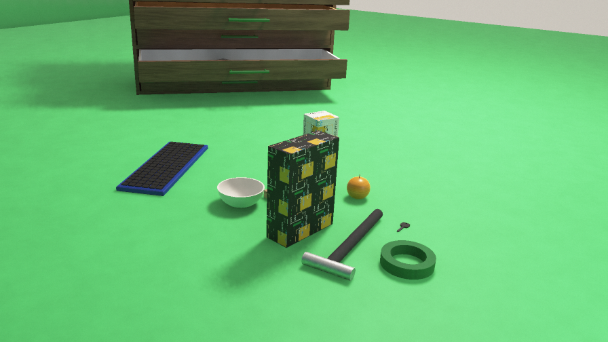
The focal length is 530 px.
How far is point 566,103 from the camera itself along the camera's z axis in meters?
2.426

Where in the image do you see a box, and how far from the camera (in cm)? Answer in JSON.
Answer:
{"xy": [300, 186], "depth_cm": 112.5}

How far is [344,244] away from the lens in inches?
44.44

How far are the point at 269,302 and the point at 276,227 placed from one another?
217 mm

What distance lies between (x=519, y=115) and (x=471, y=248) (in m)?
1.213

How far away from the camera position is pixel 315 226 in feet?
3.971

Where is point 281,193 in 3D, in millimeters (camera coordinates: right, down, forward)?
(-47, 47, 1114)

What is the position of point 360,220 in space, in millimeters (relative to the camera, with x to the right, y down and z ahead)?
(139, 121, 1288)

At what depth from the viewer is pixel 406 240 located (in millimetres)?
1159

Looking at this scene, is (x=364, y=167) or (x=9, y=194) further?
(x=364, y=167)

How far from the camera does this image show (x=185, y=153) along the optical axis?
5.240 ft

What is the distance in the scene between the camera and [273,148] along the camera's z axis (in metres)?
1.096

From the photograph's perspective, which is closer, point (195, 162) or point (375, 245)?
point (375, 245)

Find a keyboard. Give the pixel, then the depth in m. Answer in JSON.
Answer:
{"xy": [163, 169], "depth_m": 1.476}

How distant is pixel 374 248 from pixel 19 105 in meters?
1.569

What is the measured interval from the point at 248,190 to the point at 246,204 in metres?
0.091

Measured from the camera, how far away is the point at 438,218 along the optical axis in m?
1.317

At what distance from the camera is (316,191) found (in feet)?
3.845

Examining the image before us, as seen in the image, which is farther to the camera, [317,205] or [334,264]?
[317,205]

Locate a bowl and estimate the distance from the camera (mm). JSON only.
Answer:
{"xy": [240, 190], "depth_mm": 1376}
